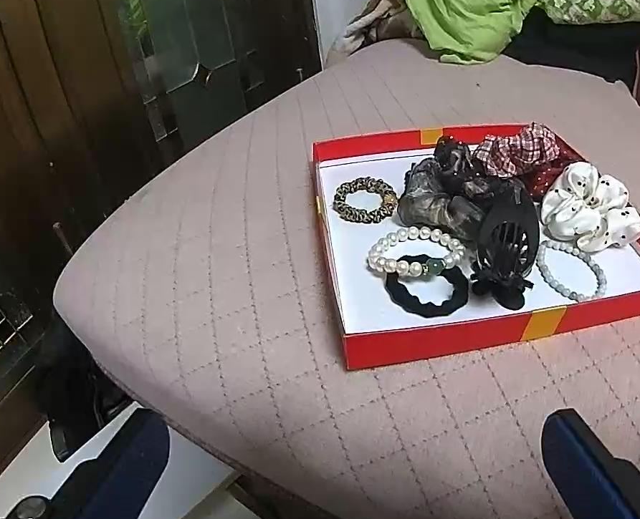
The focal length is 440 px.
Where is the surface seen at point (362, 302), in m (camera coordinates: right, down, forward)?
(0.029, 0.029, 0.297)

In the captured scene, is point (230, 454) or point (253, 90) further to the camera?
point (253, 90)

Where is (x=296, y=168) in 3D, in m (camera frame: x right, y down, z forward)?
(-0.026, -0.098, 0.466)

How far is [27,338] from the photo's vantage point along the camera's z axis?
73.1 centimetres

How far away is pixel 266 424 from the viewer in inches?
10.36

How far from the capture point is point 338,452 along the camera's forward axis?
240 millimetres

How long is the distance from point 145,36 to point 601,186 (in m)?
0.853

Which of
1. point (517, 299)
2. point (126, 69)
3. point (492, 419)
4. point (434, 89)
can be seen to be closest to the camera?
point (492, 419)

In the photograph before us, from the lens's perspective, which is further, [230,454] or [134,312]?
[134,312]

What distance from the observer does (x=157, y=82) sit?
0.838 metres

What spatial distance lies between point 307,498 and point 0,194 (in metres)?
0.720

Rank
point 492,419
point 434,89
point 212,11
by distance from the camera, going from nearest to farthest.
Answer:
point 492,419, point 434,89, point 212,11

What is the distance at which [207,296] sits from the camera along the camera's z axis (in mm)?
344

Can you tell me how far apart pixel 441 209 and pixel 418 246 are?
0.034m

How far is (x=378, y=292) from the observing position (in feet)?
0.986

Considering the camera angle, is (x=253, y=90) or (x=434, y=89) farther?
(x=253, y=90)

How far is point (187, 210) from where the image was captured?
0.443m

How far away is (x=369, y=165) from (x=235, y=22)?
74.6 centimetres

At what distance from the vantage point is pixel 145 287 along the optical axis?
1.216 feet

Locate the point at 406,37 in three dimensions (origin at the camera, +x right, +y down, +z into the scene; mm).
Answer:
(168, -460, 814)

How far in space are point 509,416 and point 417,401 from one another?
5.6cm

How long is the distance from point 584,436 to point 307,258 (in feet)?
0.917

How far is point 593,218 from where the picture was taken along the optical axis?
0.960 feet
